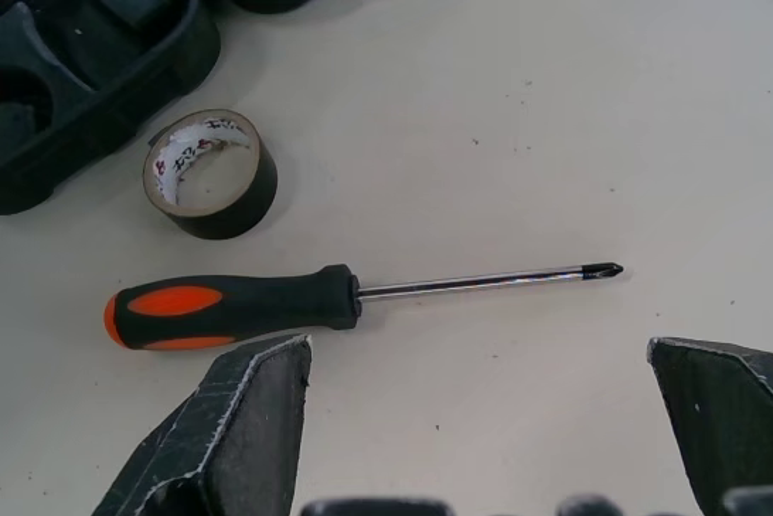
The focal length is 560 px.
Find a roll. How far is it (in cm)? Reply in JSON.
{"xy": [210, 172], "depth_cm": 23.5}
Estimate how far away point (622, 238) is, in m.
0.213
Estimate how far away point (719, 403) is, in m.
0.081
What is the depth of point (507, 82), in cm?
24.4
